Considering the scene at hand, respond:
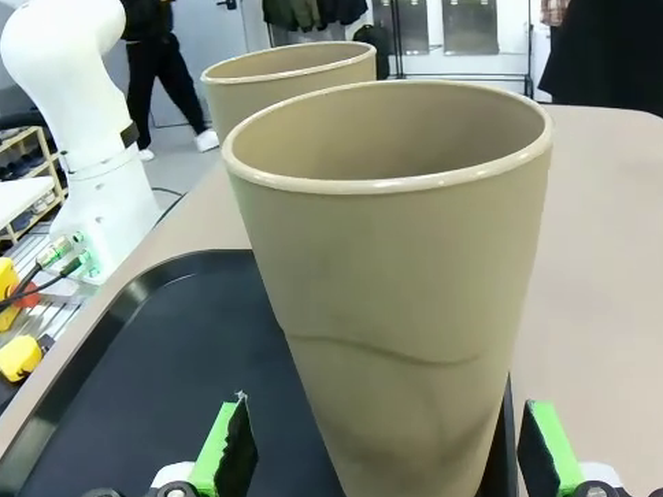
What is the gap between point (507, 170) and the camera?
96mm

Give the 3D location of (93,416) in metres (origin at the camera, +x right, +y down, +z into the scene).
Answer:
(-0.147, 0.101, 0.271)

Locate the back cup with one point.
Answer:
(243, 95)

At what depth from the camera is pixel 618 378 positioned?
0.705 feet

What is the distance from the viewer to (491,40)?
3.600m

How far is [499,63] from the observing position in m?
3.679

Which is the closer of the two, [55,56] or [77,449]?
[77,449]

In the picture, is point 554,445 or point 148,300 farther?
point 148,300

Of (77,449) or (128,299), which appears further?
(128,299)

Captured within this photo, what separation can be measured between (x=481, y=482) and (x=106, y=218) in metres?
0.578

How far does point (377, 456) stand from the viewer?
15.1cm

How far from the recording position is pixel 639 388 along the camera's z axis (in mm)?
205

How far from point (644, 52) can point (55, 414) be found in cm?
144.6

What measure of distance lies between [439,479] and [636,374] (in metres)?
0.131

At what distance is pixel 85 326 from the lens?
0.342 m

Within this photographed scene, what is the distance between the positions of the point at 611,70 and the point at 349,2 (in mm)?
2816

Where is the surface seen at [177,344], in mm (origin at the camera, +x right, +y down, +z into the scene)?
(-104, 63, 320)

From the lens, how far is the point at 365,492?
17.2 centimetres
